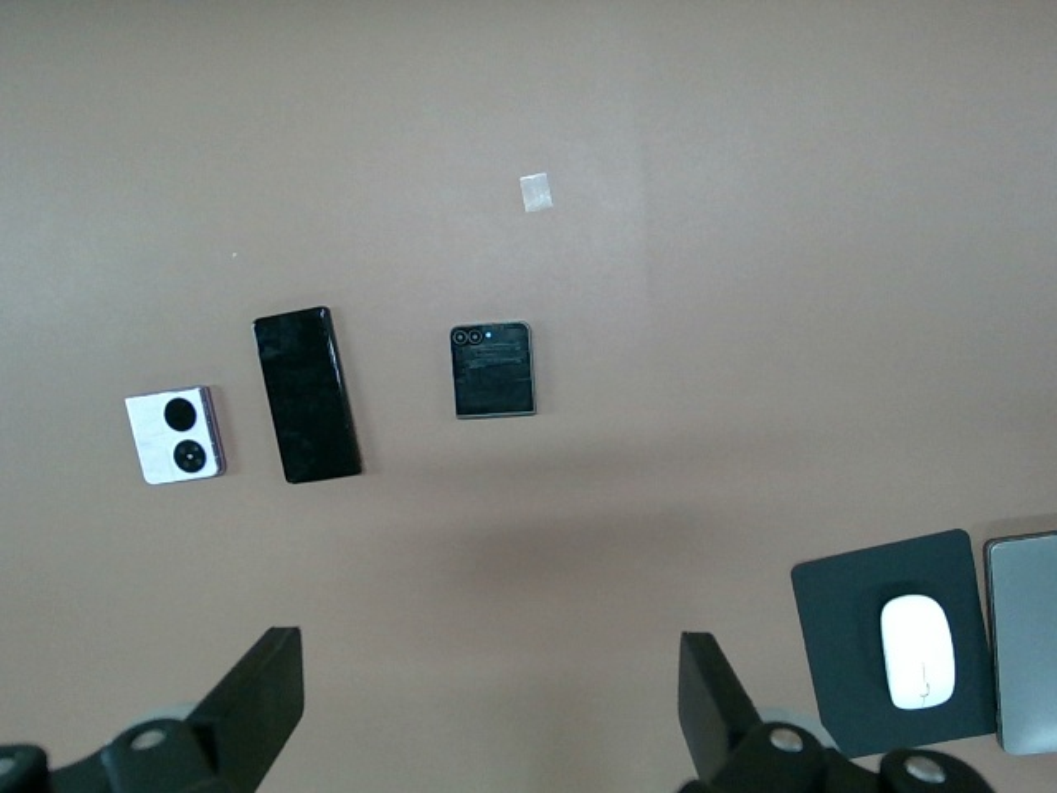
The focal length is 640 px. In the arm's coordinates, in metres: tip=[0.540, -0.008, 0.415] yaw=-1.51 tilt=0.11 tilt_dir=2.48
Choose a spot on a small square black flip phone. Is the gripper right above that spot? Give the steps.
Small square black flip phone: pixel (492, 372)
Spot straight below the gripper: (556, 391)
Offset right in the picture ≈ -0.056 m
Offset up in the picture ≈ 0.019 m
Picture right, in the arm's axes = (cos(yaw), sin(yaw)) = (cos(-1.51), sin(-1.51)) = (0.061, -0.998)
Picture up, in the arm's axes = (-sin(yaw), cos(yaw)) = (0.998, 0.061)
Move = offset right * picture right + offset up * picture up = -0.056 * (0.061, -0.998) + 0.019 * (0.998, 0.061) = (0.016, 0.057) m
Goal = tip + move = (0.540, -0.008) + (0.016, 0.057) = (0.556, 0.049) m
Distance to move = sqrt(0.016^2 + 0.057^2) = 0.059 m
Lined up (within 0.02 m)? 0.059 >= 0.02, so no
